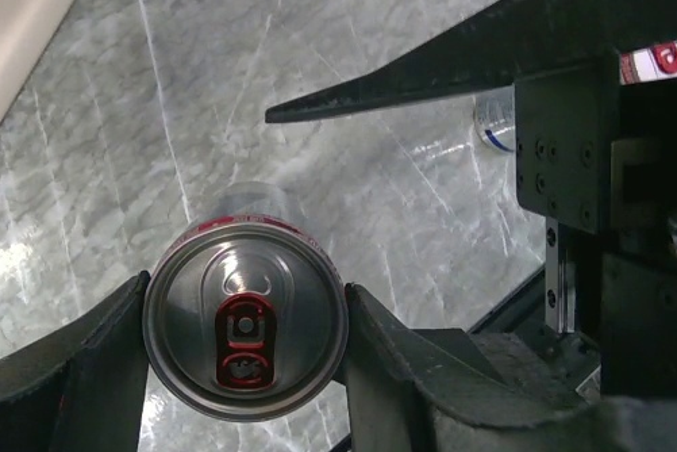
Question: how wide the can @ column 243, row 305 is? Measure in cm. Leave out the unit.
Answer: 5.2

